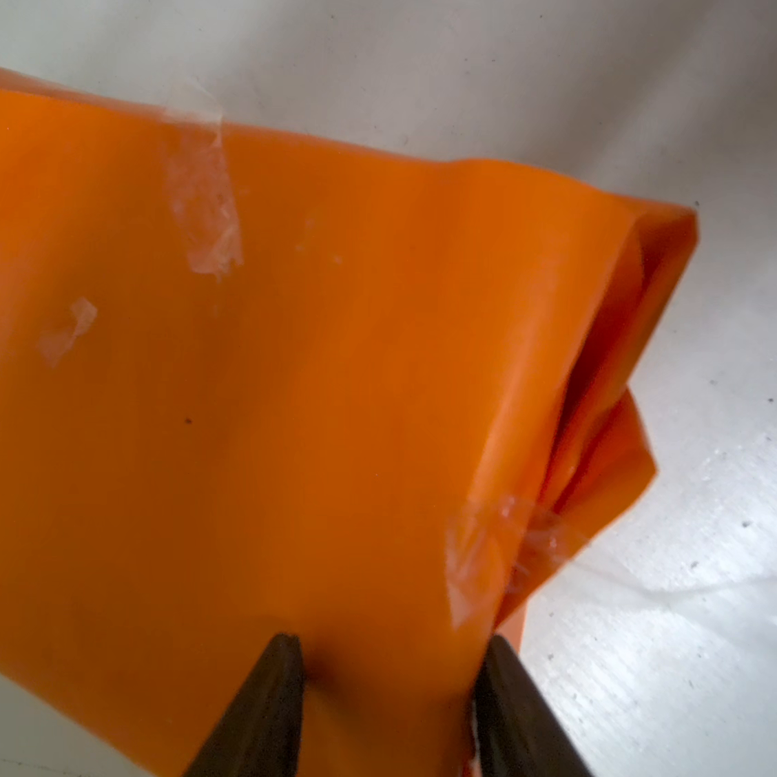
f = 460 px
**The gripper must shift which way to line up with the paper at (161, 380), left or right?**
left

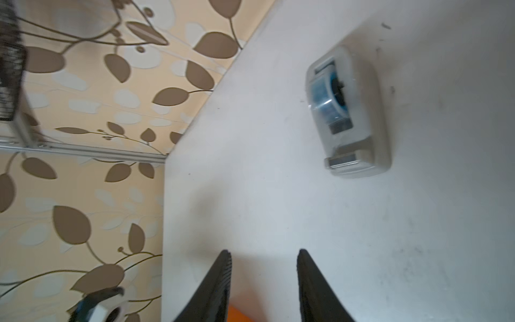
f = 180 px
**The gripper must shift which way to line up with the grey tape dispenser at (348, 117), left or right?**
right

